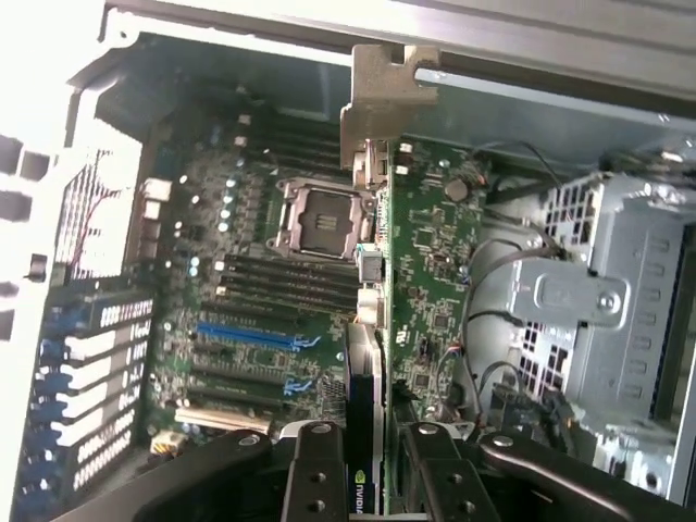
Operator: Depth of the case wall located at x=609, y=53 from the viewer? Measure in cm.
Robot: I'd say 40.6 cm.
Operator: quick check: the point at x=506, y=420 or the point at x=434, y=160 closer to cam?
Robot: Closer: the point at x=506, y=420
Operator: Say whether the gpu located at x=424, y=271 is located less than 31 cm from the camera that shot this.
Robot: no
